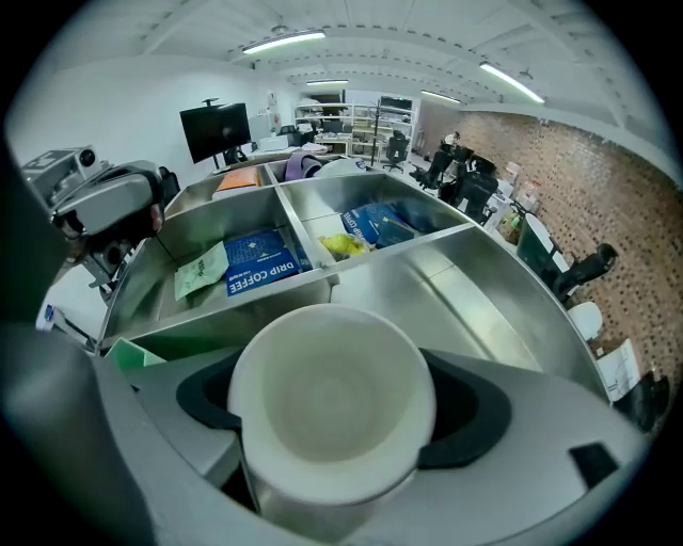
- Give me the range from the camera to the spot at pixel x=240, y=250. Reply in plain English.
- In this image, the depth of the spot at pixel x=240, y=250 is roughly 23.0 cm.
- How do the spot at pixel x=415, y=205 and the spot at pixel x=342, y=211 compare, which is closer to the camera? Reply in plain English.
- Of the spot at pixel x=415, y=205 and the spot at pixel x=342, y=211, the camera is closer to the spot at pixel x=415, y=205.
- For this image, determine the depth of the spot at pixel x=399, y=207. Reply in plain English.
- Relative to the camera, the spot at pixel x=399, y=207 sits at a depth of 31.6 cm.
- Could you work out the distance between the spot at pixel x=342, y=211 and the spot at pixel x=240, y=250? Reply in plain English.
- A string stretched from the spot at pixel x=342, y=211 to the spot at pixel x=240, y=250 would measure 21.8 cm.
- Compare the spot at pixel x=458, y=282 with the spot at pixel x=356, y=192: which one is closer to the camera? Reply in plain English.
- Comparing the spot at pixel x=458, y=282 and the spot at pixel x=356, y=192, the smaller distance from the camera belongs to the spot at pixel x=458, y=282.
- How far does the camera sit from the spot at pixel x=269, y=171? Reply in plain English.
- Measured from the camera, the spot at pixel x=269, y=171 is 31.2 cm away.
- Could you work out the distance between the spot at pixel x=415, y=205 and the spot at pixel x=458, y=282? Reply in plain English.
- Going straight from the spot at pixel x=415, y=205 to the spot at pixel x=458, y=282 covers 16.1 cm.
